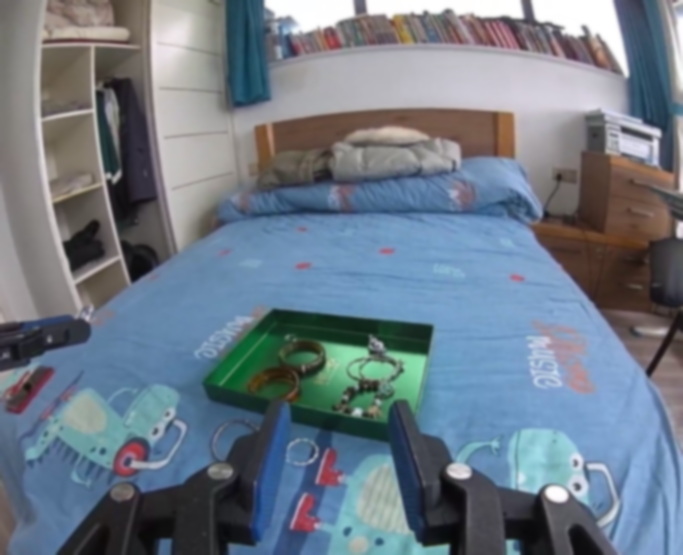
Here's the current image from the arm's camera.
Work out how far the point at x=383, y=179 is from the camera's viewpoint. That's 1.48 m.
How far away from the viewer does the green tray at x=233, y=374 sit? The depth is 0.49 m.
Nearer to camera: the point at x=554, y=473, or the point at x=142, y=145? The point at x=554, y=473, by the look of it.
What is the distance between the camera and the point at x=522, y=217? I'd say 1.36 m.
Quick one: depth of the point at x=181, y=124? Roughly 1.63 m.
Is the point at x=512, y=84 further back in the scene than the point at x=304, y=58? no
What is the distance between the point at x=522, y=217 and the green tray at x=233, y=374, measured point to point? Looks like 1.40 m.
